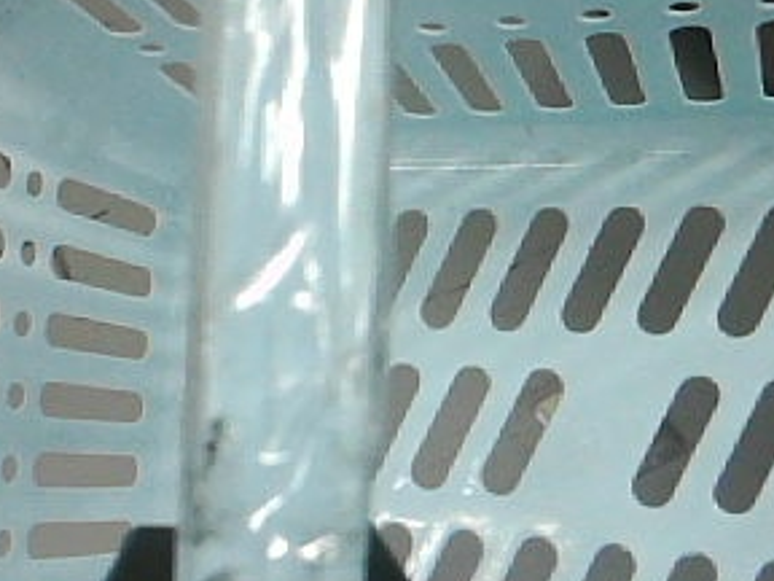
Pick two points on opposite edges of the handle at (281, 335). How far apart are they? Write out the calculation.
Actual size: about 1.3 cm
Endpoints: (193, 331), (378, 340)
Apparent size = sqrt((378 - 193)^2 + (340 - 331)^2) = 185 px
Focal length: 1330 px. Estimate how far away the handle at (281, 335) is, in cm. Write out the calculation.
Depth = focal length * actual size / apparent size = 1330 * 1.3 / 185 = 9.3 cm
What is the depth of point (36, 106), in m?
0.30
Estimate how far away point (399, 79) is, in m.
0.33
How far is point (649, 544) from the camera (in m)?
0.31
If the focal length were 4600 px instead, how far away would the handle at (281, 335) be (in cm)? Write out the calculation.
Depth = focal length * actual size / apparent size = 4600 * 1.3 / 185 = 32.3 cm
